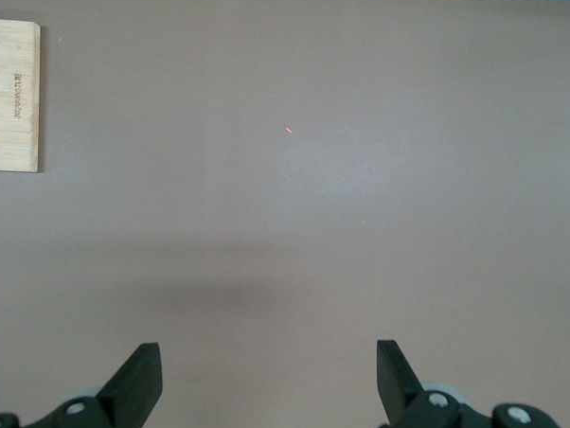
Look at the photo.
Estimate depth: the point at (330, 250).
A. 130.0cm B. 582.1cm C. 61.4cm D. 275.1cm
Answer: C
What's the distance to the point at (375, 59) from the camera position?
A. 59.9cm B. 131.5cm C. 27.3cm
Answer: A
How far off is the point at (313, 11) from whoever took this picture?
A. 174.1cm B. 35.0cm C. 102.0cm D. 59.7cm
Answer: D
If I'm looking through this camera, how far away is the point at (2, 274)?
A. 39.8cm B. 25.5cm C. 96.8cm D. 62.1cm
Answer: D
The point at (172, 323) is how far from the camera?
A. 62.2cm B. 18.7cm C. 34.1cm
Answer: A
How far do you reckon the point at (375, 59) is from the point at (2, 274)?
A. 71.9cm B. 37.7cm
Answer: A
Can you tell how far the point at (124, 239) is from the camera?
A. 61.7cm B. 120.0cm
Answer: A
How far does the point at (540, 39) lie from the point of view of this shot?
A. 275.5cm B. 59.4cm C. 27.6cm D. 128.0cm
Answer: B
